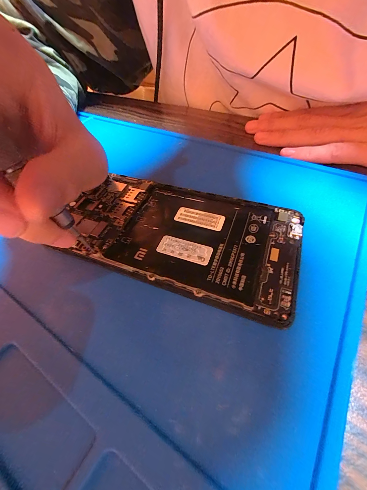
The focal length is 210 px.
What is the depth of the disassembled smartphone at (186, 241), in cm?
12.5
